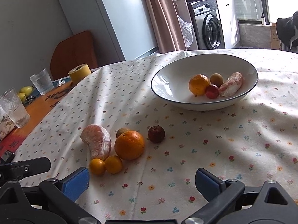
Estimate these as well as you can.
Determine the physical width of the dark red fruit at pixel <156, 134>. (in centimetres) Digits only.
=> 2.6
